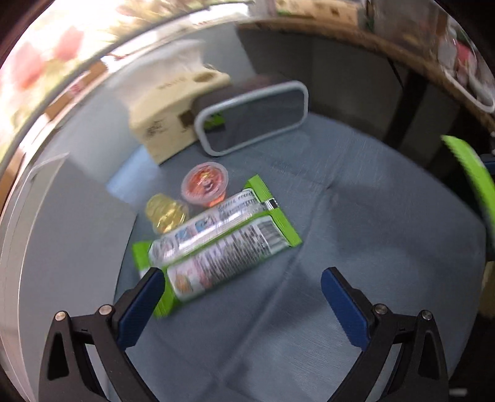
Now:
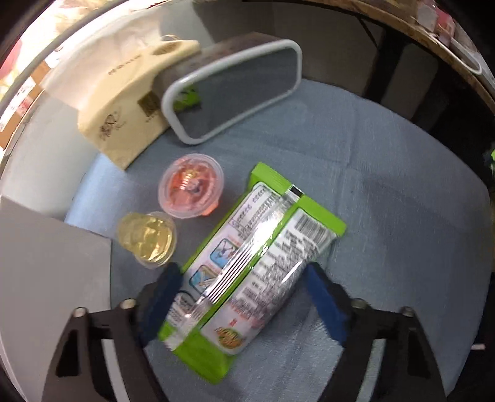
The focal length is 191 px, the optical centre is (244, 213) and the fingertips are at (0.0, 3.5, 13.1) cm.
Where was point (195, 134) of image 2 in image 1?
[217, 148]
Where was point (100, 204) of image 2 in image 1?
[134, 186]
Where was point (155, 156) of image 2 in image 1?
[184, 159]
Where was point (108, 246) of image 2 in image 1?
[134, 217]
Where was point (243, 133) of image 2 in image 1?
[253, 154]
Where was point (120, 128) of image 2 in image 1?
[162, 133]
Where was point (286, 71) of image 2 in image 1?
[295, 108]
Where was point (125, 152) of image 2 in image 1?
[162, 152]
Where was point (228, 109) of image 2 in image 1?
[245, 133]
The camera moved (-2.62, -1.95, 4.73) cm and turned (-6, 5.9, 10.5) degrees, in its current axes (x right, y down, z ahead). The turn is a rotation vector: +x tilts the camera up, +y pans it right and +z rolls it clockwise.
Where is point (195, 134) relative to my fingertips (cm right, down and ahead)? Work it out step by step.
Same point in image 1: (217, 148)
Lens distortion: too large to triangulate
Depth ≈ 15.7 cm
Right of the camera ≈ -4.4 cm
Down from the camera ≈ -7.1 cm
From the fingertips = (right, down, depth) - fingertips = (-4.4, -7.1, 15.7) - (0.0, 3.5, 13.1) = (-4.4, -10.6, 2.6) cm
If I closed now, would that point be between the fingertips? no
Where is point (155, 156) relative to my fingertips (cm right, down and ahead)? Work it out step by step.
Same point in image 1: (184, 159)
Lens distortion: too large to triangulate
Depth ≈ 17.0 cm
Right of the camera ≈ -9.0 cm
Down from the camera ≈ -5.7 cm
From the fingertips = (right, down, depth) - fingertips = (-9.0, -5.7, 17.0) - (0.0, 3.5, 13.1) = (-9.0, -9.2, 3.9) cm
If I closed now, would that point be between the fingertips? no
